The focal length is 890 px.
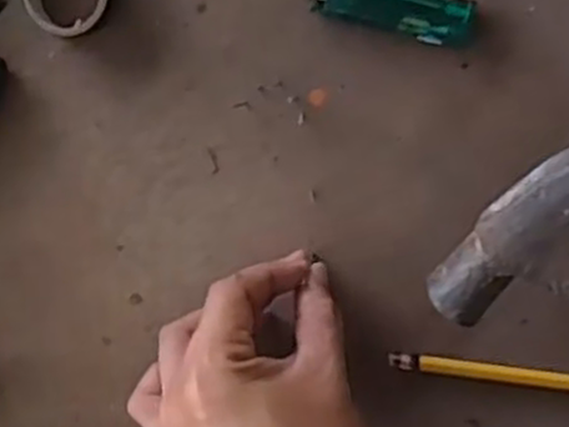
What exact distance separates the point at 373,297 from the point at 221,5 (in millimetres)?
165

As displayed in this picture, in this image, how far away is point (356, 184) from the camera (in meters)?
0.450

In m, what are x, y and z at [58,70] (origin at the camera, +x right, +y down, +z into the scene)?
(-0.119, -0.075, 0.453)

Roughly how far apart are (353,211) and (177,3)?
0.138 m

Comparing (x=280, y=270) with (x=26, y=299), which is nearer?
(x=280, y=270)

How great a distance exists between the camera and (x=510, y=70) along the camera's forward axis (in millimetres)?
437

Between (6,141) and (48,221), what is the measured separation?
4.8 centimetres

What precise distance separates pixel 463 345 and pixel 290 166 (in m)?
0.123

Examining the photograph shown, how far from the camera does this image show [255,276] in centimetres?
41.2

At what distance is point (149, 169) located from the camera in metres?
0.458

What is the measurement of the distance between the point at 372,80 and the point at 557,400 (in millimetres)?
180

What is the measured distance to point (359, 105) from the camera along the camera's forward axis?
44.3 cm

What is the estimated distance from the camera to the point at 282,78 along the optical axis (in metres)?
0.444

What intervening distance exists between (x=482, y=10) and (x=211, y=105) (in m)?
0.139

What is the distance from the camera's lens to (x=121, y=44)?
447 millimetres

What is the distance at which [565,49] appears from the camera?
434mm

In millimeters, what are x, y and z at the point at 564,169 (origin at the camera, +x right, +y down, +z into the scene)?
(106, -17, 352)

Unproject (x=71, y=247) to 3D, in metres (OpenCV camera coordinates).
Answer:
(-0.113, 0.018, 0.465)

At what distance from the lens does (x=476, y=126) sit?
0.444 meters

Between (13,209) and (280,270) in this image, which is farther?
(13,209)
